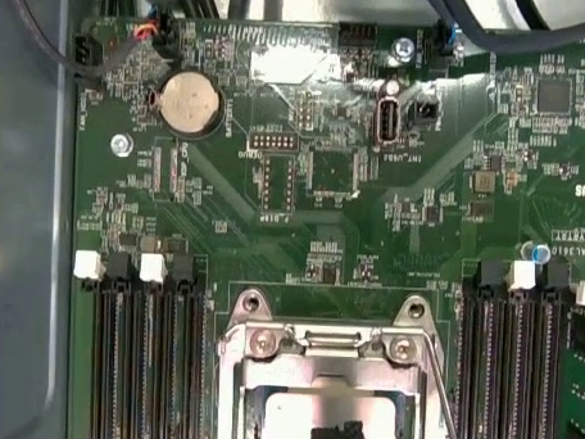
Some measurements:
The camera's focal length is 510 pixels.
Operator: Please tell me the depth of the green motherboard located at (325, 207) as seen from the camera.
Robot: 173 mm
Operator: From this vantage point, how far off is the spot at pixel (330, 94)?
Robot: 174 mm
Operator: If I drew a straight line from the green motherboard located at (325, 207) to the spot at pixel (32, 132), how long would it be?
Robot: 94 mm
Operator: If I'm looking through this camera, how far away is the spot at pixel (518, 378)?
Robot: 165 mm
